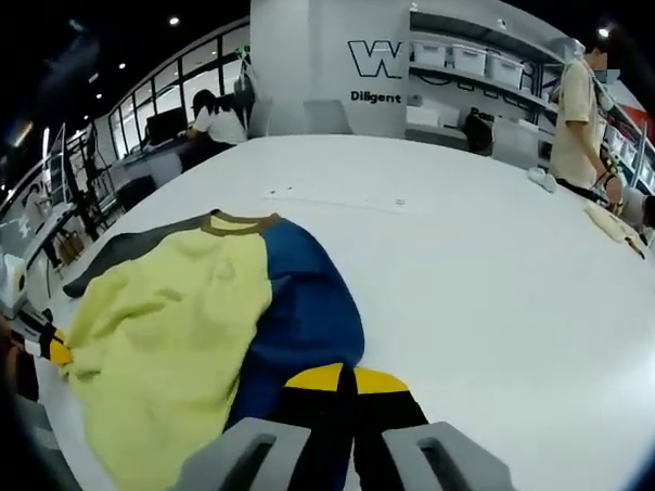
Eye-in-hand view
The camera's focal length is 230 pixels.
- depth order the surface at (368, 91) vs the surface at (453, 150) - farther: the surface at (368, 91)
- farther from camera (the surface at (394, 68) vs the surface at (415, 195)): the surface at (394, 68)
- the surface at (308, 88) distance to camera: 2.0 m
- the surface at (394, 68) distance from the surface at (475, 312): 2.5 m
